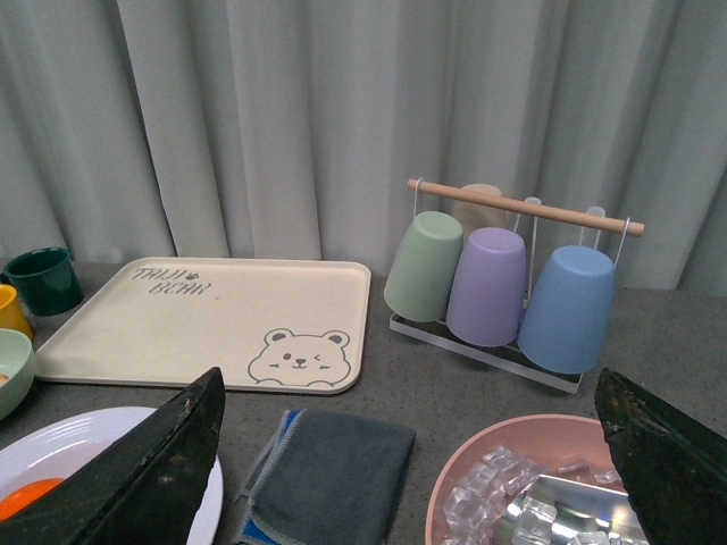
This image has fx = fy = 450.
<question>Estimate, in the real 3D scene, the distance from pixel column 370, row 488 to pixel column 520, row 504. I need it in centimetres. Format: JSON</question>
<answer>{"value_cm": 12.4}</answer>
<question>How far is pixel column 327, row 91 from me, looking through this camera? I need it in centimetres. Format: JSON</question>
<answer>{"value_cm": 57.7}</answer>
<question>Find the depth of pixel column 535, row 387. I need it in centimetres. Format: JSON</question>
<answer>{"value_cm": 49.1}</answer>
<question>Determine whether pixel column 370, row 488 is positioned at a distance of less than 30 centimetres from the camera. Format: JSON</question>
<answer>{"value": false}</answer>
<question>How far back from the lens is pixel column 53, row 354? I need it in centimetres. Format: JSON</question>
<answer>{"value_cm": 54.1}</answer>
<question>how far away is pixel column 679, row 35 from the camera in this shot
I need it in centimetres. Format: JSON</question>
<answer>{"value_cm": 53.3}</answer>
